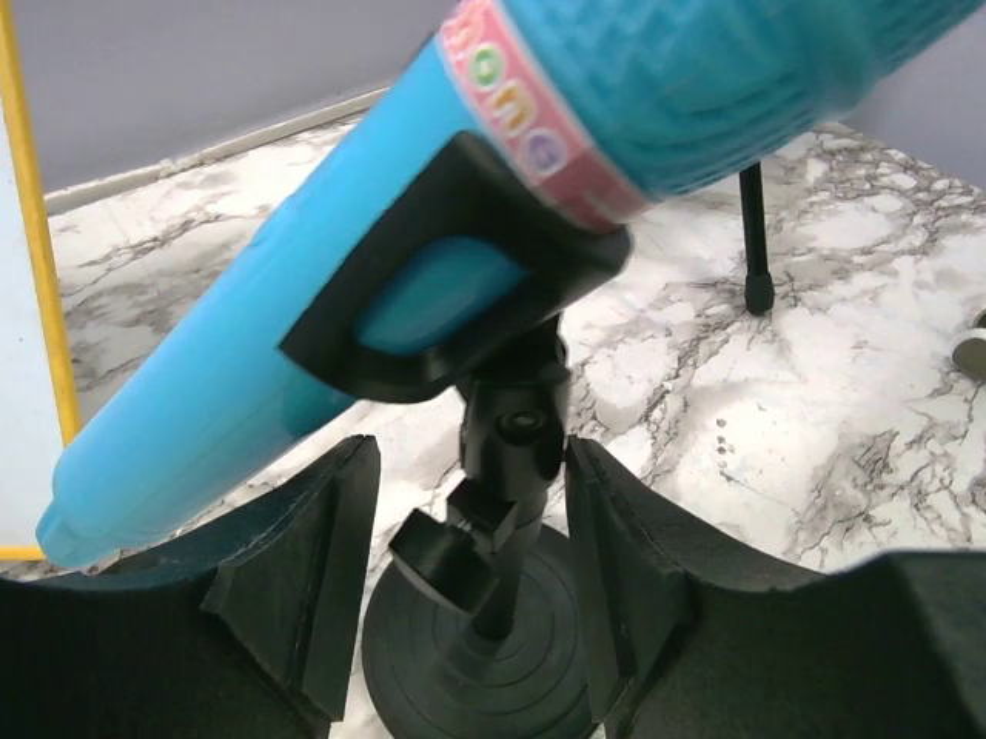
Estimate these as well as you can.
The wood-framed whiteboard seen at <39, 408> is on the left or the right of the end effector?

Left.

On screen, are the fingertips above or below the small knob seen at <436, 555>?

Above.

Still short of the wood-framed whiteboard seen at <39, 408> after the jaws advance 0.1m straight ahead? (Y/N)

N.

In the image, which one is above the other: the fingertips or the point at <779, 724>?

The fingertips.

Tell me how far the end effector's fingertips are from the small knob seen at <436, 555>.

2.6cm.

